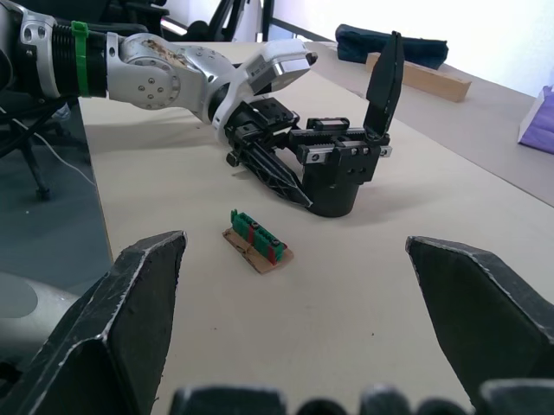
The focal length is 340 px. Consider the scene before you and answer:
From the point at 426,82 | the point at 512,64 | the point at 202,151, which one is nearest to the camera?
the point at 202,151

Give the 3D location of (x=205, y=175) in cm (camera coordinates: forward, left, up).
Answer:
(30.6, 6.7, 3.1)

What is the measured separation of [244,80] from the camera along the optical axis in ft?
0.943

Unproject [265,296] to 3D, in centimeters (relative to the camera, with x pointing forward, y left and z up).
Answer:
(20.8, 0.9, -5.3)

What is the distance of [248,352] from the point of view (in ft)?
0.583

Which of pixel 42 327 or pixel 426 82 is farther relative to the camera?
pixel 426 82

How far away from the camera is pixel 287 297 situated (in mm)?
209

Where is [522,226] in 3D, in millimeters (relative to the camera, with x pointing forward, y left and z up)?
(303, -216, -13)

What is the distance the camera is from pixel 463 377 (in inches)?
3.07

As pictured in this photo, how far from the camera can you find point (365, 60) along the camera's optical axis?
0.728 m

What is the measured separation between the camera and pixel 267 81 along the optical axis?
0.924 ft

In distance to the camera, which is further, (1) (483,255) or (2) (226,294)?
(2) (226,294)

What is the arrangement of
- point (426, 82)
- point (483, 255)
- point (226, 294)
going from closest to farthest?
point (483, 255) < point (226, 294) < point (426, 82)

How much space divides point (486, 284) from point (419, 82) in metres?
0.644

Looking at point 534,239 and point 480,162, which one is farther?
point 480,162

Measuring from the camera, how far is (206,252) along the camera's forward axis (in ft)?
0.762

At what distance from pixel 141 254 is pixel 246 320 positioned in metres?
0.130

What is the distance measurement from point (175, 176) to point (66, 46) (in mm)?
139

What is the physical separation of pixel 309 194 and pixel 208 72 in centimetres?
15.6

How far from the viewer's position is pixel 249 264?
0.748ft

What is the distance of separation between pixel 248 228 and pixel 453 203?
20.4 centimetres

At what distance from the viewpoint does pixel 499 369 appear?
0.218 feet

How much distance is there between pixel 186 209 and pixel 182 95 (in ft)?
0.410
